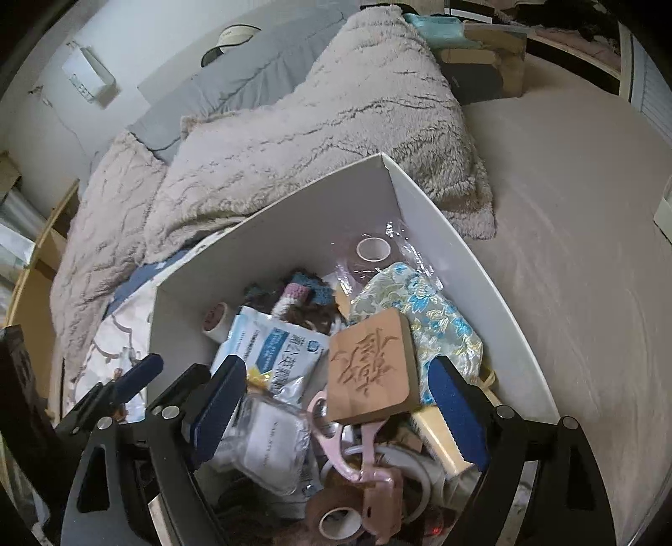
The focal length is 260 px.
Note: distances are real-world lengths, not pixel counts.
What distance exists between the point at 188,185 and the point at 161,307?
11.51 inches

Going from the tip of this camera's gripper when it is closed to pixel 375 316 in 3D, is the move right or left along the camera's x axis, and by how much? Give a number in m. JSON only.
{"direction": "right", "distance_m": 0.026}

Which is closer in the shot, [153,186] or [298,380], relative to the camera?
[298,380]

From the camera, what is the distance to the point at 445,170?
0.767 feet

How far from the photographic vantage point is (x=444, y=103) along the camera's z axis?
0.698 ft

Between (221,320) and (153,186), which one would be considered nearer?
(221,320)

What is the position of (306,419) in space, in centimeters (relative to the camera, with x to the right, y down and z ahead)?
(-2.3, 9.6, 17.1)

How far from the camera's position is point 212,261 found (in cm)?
23.0

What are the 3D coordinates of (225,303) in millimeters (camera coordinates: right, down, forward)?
(-127, 17, 272)

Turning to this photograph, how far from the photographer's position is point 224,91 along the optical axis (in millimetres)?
499

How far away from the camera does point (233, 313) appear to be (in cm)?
26.6

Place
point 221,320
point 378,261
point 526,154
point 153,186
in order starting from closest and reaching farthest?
point 378,261 < point 221,320 < point 526,154 < point 153,186

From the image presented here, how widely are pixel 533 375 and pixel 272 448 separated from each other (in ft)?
0.607

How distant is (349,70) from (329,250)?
0.892ft

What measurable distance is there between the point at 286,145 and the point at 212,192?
0.464 ft

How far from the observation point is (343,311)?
0.236 metres

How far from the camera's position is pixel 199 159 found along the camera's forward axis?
426 millimetres

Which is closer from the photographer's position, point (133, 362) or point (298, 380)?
point (298, 380)

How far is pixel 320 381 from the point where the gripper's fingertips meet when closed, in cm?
7.7

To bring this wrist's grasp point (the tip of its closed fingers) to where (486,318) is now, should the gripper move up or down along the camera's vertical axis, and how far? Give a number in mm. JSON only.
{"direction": "up", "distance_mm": 19}

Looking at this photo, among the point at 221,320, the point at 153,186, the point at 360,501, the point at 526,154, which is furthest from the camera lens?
the point at 153,186

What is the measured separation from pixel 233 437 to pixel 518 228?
1.225 feet

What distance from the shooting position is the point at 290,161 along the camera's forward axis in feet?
0.966

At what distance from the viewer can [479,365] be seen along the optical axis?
0.440 feet

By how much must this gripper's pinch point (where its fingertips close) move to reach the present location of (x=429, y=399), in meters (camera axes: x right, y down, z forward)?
(0.053, 0.029, 0.008)

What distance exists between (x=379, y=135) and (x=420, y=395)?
0.246 meters

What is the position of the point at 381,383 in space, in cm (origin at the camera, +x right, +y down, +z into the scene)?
(2.6, 5.8, 14.8)
